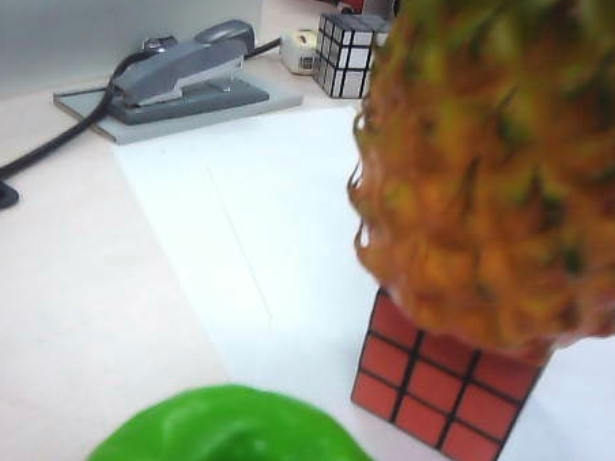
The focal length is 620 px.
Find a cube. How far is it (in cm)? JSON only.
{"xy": [347, 37], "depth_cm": 52.3}
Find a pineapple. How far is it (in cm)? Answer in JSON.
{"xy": [520, 193], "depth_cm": 14.8}
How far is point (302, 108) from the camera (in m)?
0.52
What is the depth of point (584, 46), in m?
0.13
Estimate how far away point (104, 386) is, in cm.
24.0
